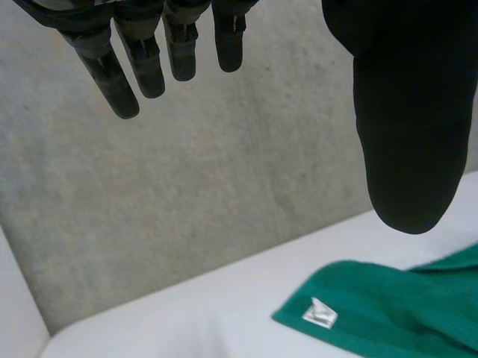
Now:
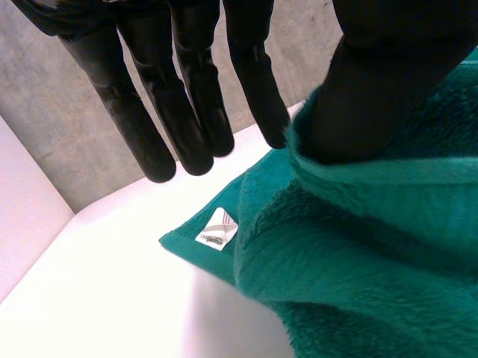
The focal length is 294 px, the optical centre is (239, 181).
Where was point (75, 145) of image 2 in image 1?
[69, 264]
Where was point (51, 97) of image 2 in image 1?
[59, 219]
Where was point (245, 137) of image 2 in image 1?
[236, 277]
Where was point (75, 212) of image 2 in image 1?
[51, 333]
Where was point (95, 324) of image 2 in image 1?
out of view
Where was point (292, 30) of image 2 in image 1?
[285, 183]
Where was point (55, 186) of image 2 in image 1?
[37, 305]
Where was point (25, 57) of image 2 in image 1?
[44, 183]
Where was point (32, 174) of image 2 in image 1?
[19, 295]
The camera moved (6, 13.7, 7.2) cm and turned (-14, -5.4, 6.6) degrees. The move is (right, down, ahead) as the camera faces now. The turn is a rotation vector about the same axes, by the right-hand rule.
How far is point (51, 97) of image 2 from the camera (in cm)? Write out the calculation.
In image 1: (59, 219)
Lens distortion: small
Without the rotation = (59, 219) rotated by (14, 5.4, -6.6) degrees = (98, 165)
Parallax in y = 165 - 97 = 68 px
Pixels from centre = 165 - 181 = -16 px
Depth = (focal length × move down - pixels from centre × move ahead) / parallax = (294 × 13.7 - (-16) × 7.2) / 68 = (4027.8 - (-115.2)) / 68 = 4143 / 68 = 60.9 cm
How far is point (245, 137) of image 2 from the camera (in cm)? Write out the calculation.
In image 1: (236, 277)
Lens distortion: small
Without the rotation = (236, 277) rotated by (14, 5.4, -6.6) degrees = (270, 201)
Parallax in y = 201 - 137 = 64 px
Pixels from centre = 201 - 181 = 20 px
Depth = (focal length × move down - pixels from centre × move ahead) / parallax = (294 × 13.7 - 20 × 7.2) / 64 = (4027.8 - 144) / 64 = 3883.8 / 64 = 60.7 cm
